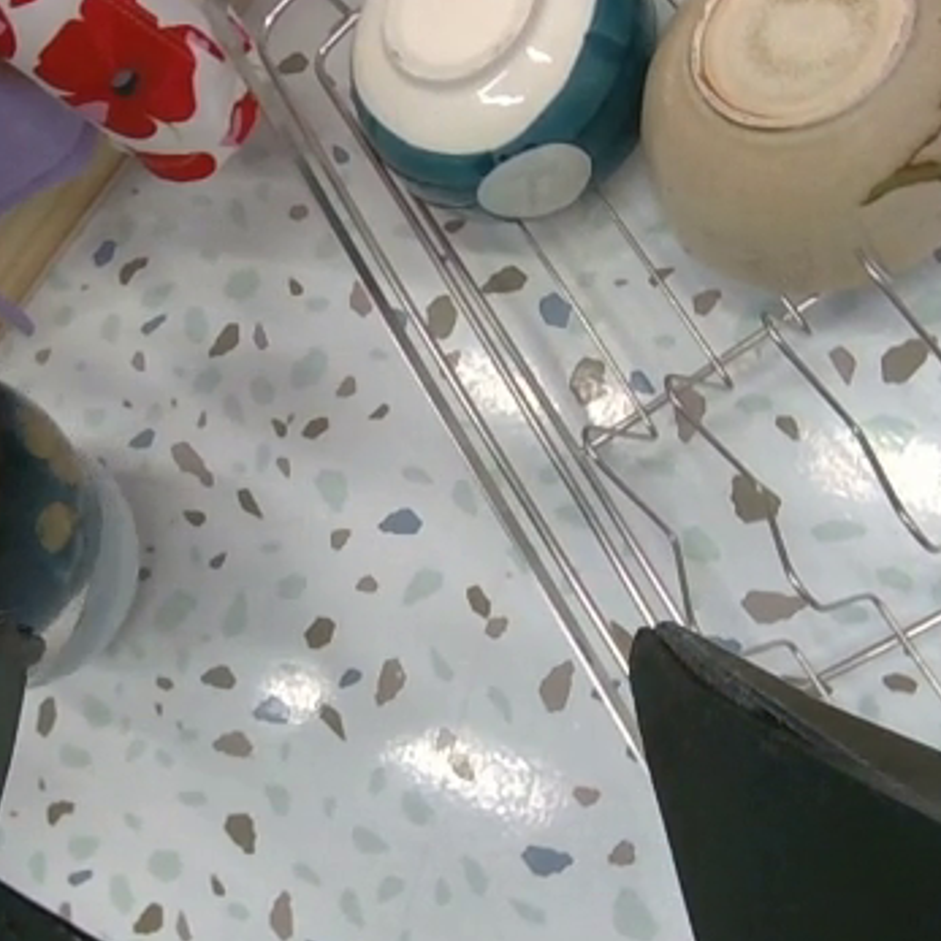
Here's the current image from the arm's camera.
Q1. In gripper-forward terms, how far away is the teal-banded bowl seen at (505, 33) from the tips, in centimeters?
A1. 26.4

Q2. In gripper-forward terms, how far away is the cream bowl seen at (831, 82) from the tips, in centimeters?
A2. 20.2

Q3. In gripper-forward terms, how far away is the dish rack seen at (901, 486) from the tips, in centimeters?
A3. 15.8

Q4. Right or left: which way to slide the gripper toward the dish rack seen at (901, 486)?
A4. right

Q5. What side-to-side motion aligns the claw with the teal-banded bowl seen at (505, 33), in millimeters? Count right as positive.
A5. 59

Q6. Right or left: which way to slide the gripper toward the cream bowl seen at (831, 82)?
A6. right

